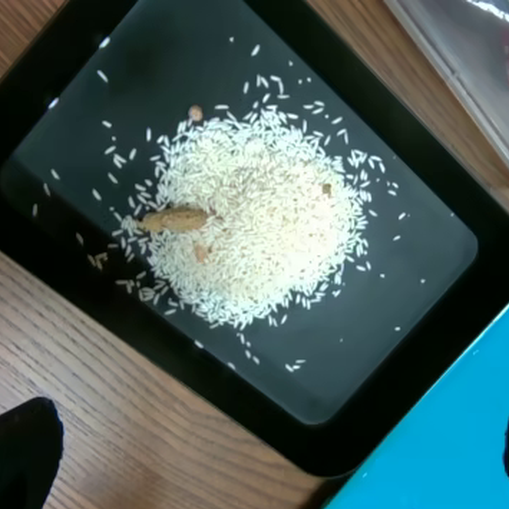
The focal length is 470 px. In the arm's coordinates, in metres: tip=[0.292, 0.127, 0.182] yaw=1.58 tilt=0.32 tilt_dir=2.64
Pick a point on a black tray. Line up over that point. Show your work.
Black tray: at (377, 339)
Going straight down, the gripper lands at: (233, 262)
Offset right in the picture ~ 0.093 m
Offset up in the picture ~ -0.052 m
Picture right, in the arm's axes = (cos(yaw), sin(yaw)) = (cos(1.58), sin(1.58)) = (-0.009, 1.000)
Picture up, in the arm's axes = (-sin(yaw), cos(yaw)) = (-1.000, -0.009)
Move = offset right * picture right + offset up * picture up = 0.093 * (-0.009, 1.000) + (-0.052) * (-1.000, -0.009) = (0.051, 0.093) m
New position = tip + move = (0.292, 0.127) + (0.051, 0.093) = (0.343, 0.220) m
Distance to move = sqrt(0.051**2 + 0.093**2) = 0.106 m
Lined up already (within 0.02 m)? 0.106 >= 0.02, so no
